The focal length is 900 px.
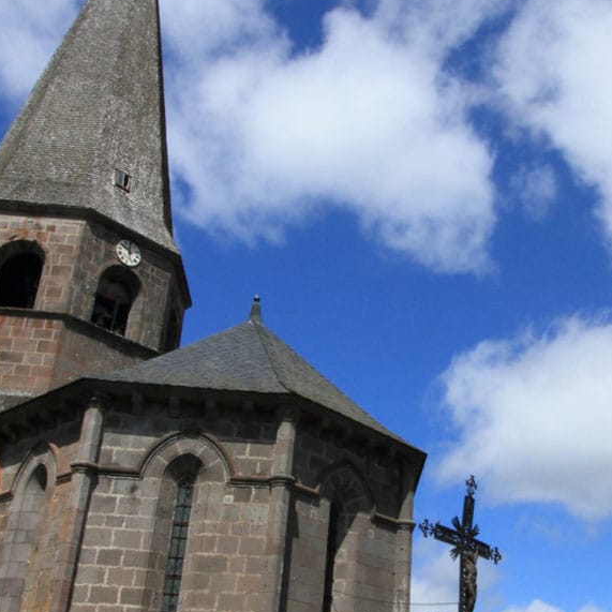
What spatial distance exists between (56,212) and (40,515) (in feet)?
24.6

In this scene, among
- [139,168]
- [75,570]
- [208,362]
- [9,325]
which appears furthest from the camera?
[139,168]

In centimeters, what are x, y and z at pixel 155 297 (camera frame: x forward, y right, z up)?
(2024, -341, 19)

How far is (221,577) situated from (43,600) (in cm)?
269

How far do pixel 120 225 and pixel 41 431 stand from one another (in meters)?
6.14

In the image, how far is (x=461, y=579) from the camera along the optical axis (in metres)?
13.9

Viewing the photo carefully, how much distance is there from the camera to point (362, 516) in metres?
15.2

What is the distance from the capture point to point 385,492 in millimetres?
15763

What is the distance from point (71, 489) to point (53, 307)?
5.81m

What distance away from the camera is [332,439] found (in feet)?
49.3

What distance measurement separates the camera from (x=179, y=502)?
13.8 meters

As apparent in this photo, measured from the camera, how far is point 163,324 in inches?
797

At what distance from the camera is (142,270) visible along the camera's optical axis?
2014 cm

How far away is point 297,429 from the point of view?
14.1m

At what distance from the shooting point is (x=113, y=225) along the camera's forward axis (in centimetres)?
1969

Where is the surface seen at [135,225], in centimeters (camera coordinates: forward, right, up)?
(2043, -390, 182)

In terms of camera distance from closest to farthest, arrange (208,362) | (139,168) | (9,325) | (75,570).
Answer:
1. (75,570)
2. (208,362)
3. (9,325)
4. (139,168)

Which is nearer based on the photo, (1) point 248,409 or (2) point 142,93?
(1) point 248,409

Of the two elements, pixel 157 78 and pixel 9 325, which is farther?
pixel 157 78

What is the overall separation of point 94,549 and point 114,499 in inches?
31.3

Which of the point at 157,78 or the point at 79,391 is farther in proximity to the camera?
the point at 157,78

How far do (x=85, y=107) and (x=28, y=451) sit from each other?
10.2 m

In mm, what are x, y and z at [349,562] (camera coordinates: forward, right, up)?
(14764, 710, -4230)
